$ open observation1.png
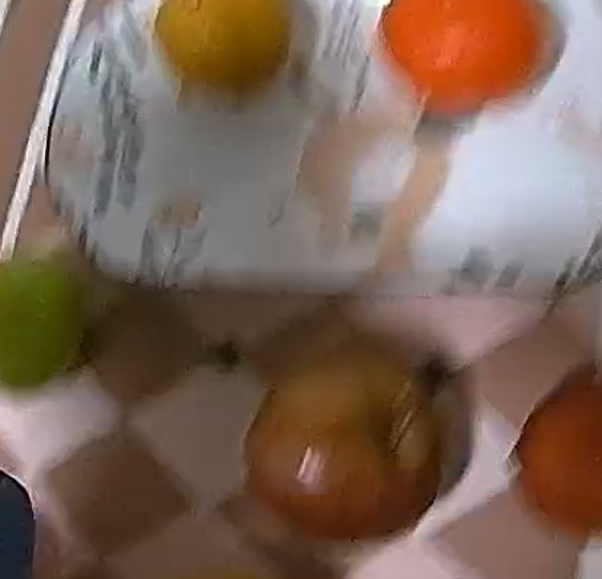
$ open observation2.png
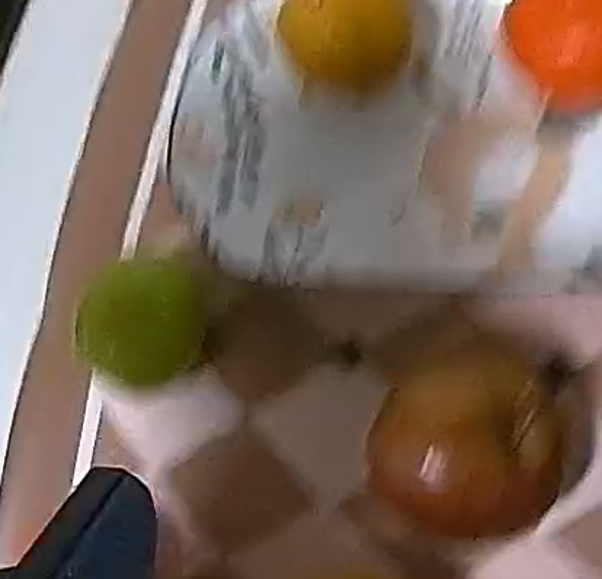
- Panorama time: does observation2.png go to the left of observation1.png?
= yes
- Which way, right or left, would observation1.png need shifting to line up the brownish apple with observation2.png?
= right
